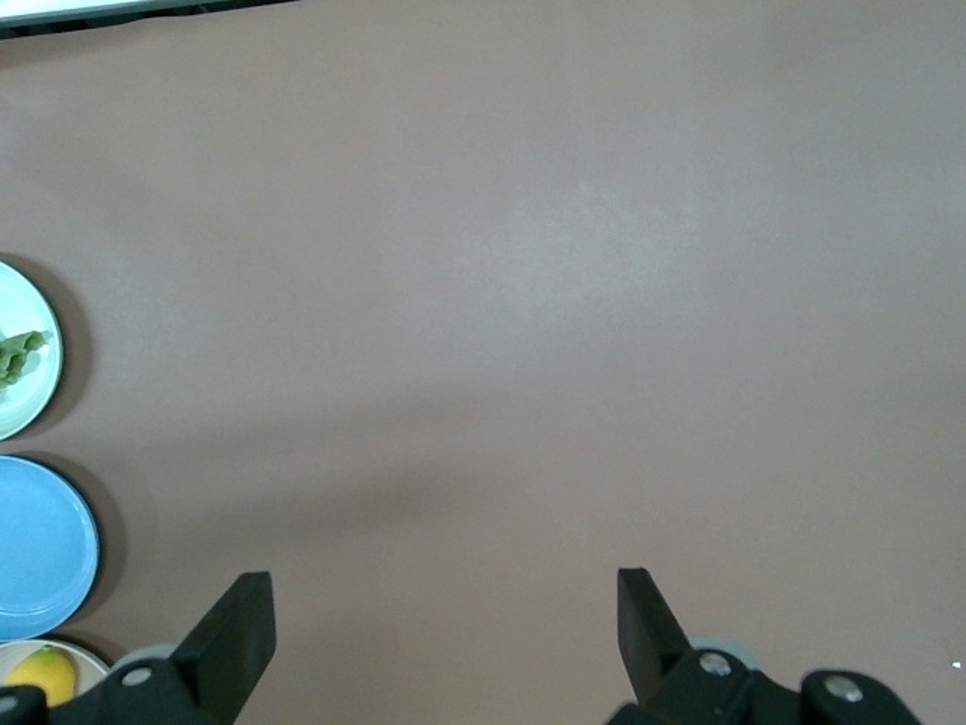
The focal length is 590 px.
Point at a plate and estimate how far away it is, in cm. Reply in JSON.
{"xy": [49, 529], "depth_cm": 61.9}
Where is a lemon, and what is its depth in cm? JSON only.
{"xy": [46, 668], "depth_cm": 60.0}
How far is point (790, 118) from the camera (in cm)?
59.5
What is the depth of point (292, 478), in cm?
62.2
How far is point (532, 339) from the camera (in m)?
0.61
